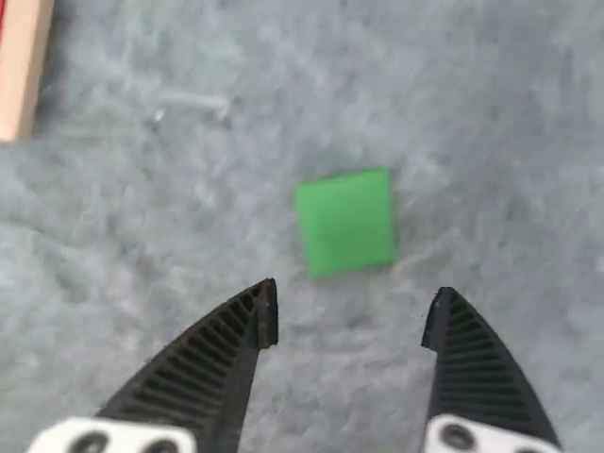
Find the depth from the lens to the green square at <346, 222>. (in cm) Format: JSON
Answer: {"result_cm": 16.5}
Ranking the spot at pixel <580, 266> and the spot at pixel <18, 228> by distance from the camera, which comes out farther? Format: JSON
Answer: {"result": "spot at pixel <580, 266>"}
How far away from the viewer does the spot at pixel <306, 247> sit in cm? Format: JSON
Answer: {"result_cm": 16.5}
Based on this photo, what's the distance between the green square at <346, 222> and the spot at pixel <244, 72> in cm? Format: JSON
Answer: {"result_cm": 6.7}
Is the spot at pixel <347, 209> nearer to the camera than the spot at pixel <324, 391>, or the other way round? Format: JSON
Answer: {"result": "spot at pixel <347, 209>"}
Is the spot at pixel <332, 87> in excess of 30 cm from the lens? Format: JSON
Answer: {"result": false}
